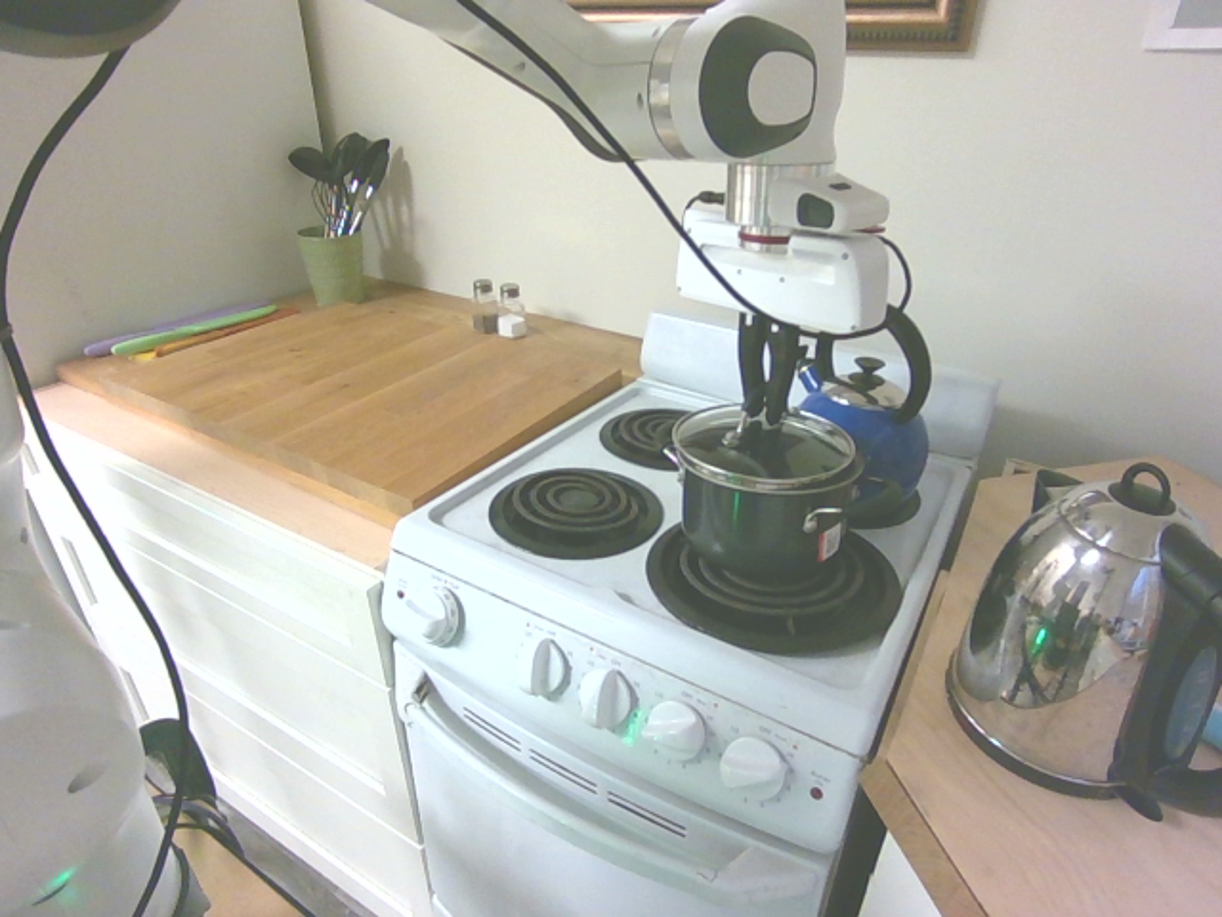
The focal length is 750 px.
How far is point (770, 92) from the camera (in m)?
0.493
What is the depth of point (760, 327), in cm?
65.8
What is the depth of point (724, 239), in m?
0.650
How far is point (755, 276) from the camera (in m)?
0.636
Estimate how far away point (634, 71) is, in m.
0.517
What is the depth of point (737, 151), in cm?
51.1
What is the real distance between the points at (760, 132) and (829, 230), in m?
0.094
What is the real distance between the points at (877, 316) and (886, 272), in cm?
3.3
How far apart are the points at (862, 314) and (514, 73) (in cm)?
30.1
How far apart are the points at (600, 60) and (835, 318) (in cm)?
25.7
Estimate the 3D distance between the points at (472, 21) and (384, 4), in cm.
4.3
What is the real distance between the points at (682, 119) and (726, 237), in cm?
16.0
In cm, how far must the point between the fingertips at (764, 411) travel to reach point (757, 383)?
3.1
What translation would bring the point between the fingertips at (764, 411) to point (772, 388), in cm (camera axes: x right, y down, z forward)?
0.1, -1.8, -2.9
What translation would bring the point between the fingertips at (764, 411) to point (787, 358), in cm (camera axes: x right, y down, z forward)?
1.2, -4.4, -4.0
